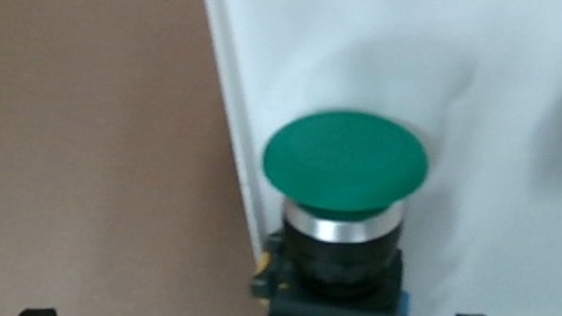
Prompt: I'm about to grab the green-capped button seen at <346, 164>. How wide is it?
Response: About 5.2 cm.

